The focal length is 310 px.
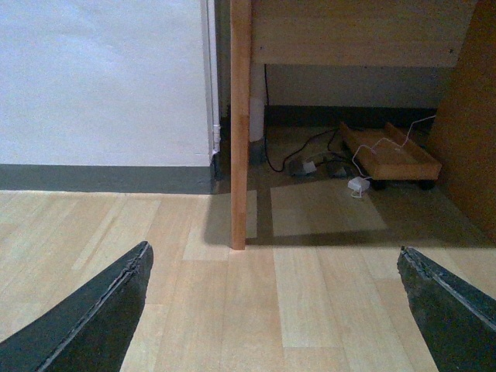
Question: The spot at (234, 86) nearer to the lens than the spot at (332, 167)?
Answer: yes

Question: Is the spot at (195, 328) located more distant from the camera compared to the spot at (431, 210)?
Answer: no

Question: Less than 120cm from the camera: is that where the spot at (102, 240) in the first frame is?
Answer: yes

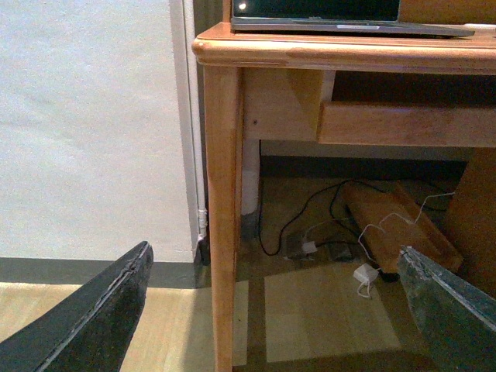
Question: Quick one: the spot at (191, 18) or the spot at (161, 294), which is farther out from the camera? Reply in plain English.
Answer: Comparing the spot at (161, 294) with the spot at (191, 18), the object at greater depth is the spot at (161, 294).

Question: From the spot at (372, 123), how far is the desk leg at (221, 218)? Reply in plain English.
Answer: The distance separating the spot at (372, 123) and the desk leg at (221, 218) is roughly 23.8cm.

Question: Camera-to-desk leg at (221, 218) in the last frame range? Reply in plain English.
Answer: The estimated depth of the desk leg at (221, 218) in the last frame from the camera is 45.4cm.

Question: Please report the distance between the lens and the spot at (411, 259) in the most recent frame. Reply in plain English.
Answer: Measured from the camera, the spot at (411, 259) in the most recent frame is 9.4cm away.

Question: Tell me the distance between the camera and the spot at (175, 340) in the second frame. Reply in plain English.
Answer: Along the camera's viewing axis, the spot at (175, 340) in the second frame is 82.0cm out.

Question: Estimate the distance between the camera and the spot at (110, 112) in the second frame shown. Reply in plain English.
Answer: The range from the camera to the spot at (110, 112) in the second frame shown is 68.1cm.

